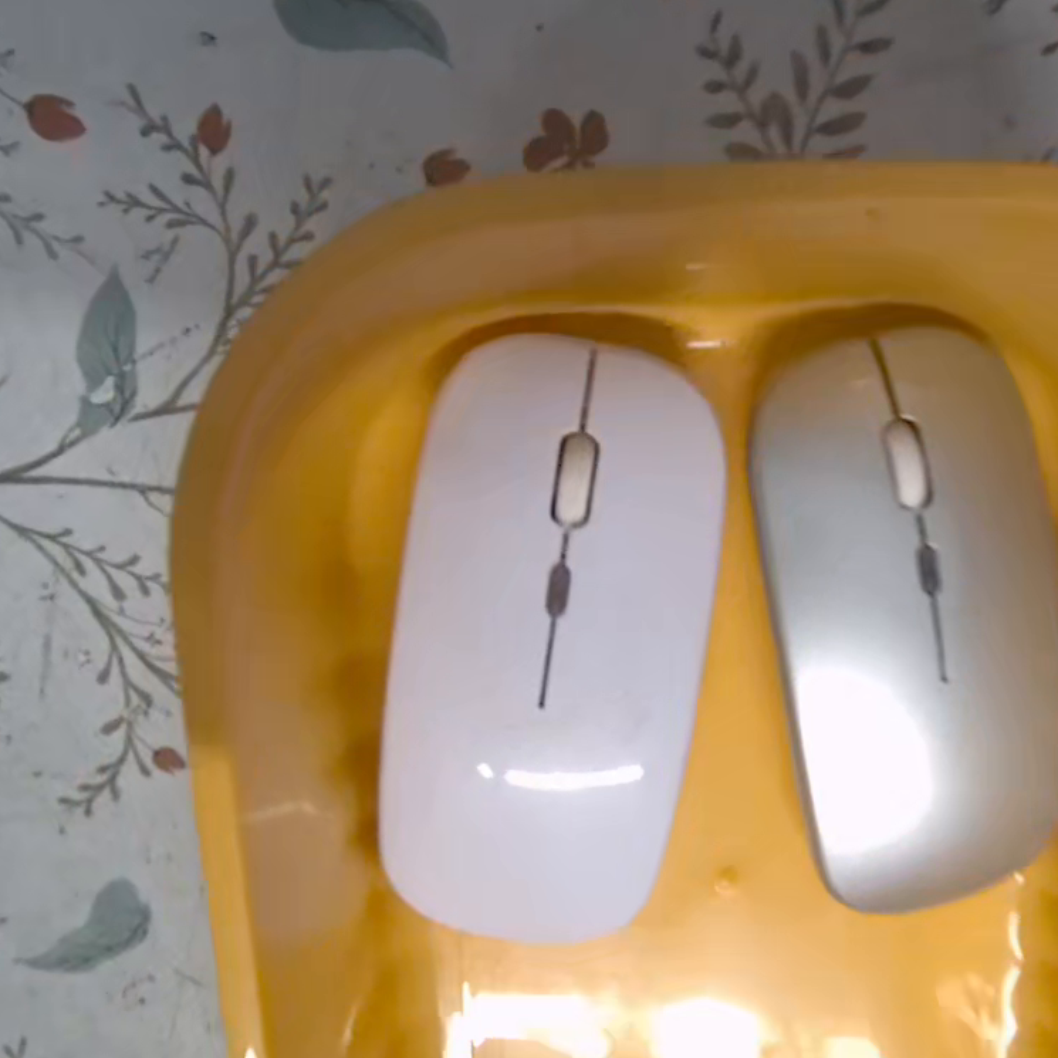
Input: How long is the white mouse @ (x=564, y=516) from one end to the other?
Output: 9.2 centimeters
Input: need width of the white mouse @ (x=564, y=516)
Output: 4.8 centimeters
Input: Camera distance of the silver mouse @ (x=895, y=469)?
Output: 16.0 centimeters
